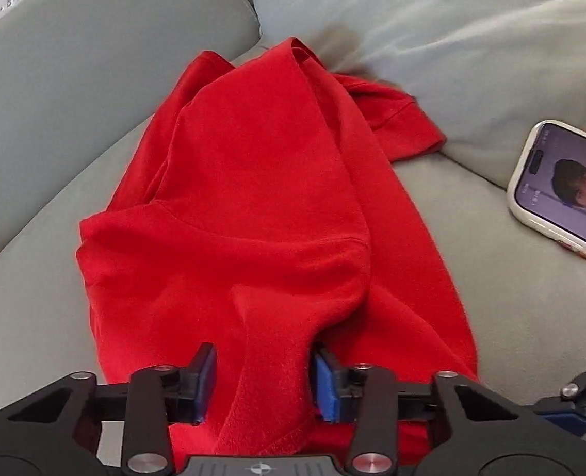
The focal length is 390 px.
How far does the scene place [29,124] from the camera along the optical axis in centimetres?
39.6

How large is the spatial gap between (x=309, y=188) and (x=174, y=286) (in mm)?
96

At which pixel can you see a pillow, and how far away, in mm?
[465, 26], 260 mm

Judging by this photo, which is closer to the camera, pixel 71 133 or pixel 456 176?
pixel 456 176

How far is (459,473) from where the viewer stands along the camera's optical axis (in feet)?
0.178

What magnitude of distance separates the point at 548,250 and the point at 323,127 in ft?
0.539

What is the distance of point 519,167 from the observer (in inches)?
8.40

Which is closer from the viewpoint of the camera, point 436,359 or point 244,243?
point 436,359

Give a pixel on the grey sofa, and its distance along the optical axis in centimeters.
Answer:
(16,186), 41.2 centimeters

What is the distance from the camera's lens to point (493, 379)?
0.155 meters

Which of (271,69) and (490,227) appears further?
(271,69)

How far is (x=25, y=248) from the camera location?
0.377 meters

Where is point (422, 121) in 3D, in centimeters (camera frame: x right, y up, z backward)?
(10.2, 9.1, -27.8)

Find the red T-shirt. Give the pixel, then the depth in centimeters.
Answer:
(258,207), 22.9 centimeters

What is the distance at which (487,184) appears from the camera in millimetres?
237

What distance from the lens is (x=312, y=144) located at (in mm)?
246

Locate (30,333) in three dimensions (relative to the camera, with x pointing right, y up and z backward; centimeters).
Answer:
(-24.4, -8.7, -28.7)

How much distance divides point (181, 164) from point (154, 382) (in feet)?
0.721

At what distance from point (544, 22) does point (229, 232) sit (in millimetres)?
293

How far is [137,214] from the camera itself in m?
0.246
